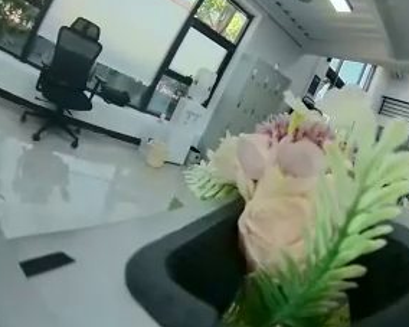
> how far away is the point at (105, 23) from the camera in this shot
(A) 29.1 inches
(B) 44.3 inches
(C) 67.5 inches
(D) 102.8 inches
(D) 102.8 inches
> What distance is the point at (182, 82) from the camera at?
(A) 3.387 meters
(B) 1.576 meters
(A) 3.387 meters
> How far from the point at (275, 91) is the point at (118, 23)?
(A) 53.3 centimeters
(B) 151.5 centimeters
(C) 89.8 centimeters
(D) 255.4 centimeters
(D) 255.4 centimeters
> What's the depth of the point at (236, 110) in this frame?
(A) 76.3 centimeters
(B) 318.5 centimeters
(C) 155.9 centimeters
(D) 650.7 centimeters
(B) 318.5 centimeters
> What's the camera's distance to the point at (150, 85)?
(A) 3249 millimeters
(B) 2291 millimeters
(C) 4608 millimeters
(A) 3249 millimeters
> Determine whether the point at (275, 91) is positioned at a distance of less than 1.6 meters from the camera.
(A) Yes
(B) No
(B) No
